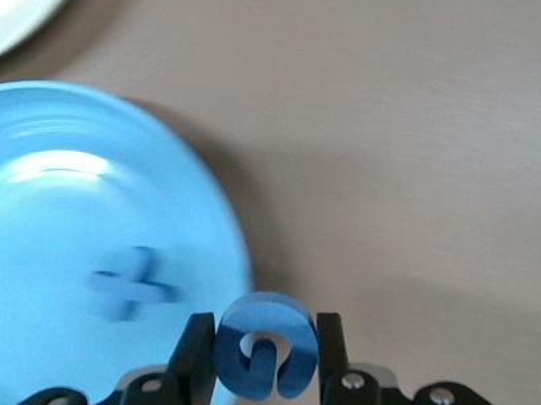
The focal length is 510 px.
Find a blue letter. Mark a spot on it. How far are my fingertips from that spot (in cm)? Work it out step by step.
Where the fingertips would meet: pixel (264, 339), depth ≈ 16.4 cm
Blue letter: pixel (261, 346), depth ≈ 14.9 cm
Ahead = object depth − fingertip depth = 14.9 − 16.4 = -1.5 cm
Right of the fingertips ≈ 0.0 cm
Down from the fingertips ≈ -0.3 cm
Total distance = √(ahead² + right² + down²) = √((-1.5)² + 0.0² + (-0.3)²) = 1.5 cm
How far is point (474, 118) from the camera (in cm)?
23.4
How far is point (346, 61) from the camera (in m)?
0.240
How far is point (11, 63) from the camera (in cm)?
25.7
